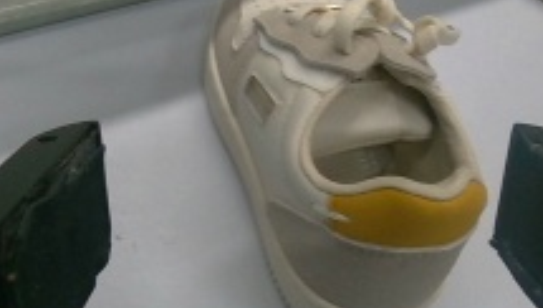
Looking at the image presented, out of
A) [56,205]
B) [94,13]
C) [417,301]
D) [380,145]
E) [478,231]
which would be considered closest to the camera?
[56,205]

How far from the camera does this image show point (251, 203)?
21.1cm

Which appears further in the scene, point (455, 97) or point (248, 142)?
point (455, 97)

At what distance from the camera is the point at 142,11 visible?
260mm

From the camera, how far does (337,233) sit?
0.495 feet

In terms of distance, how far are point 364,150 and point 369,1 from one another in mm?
50

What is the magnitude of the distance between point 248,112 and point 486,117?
13.5 cm

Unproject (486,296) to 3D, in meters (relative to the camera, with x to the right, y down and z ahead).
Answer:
(0.083, 0.055, 0.209)

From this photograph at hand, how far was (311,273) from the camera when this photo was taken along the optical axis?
166 millimetres

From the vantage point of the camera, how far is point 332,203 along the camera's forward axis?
14.9 centimetres

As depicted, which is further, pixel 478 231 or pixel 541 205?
pixel 478 231

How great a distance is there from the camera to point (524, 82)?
290 millimetres

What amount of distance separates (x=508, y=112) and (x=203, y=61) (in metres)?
0.152

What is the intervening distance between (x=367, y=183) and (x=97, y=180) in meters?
0.075

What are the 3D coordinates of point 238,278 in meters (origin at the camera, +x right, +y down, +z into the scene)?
(-0.012, 0.044, 0.192)

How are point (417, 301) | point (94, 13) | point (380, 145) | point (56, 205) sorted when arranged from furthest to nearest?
point (94, 13) → point (380, 145) → point (417, 301) → point (56, 205)

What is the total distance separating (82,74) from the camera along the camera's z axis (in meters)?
0.231

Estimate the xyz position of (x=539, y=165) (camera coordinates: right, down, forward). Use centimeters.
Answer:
(4.5, 0.2, 9.2)

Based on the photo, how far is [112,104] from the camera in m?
0.225

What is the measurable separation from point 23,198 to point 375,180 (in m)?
0.093

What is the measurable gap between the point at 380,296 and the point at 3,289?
0.380ft

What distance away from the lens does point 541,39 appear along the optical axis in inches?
12.41
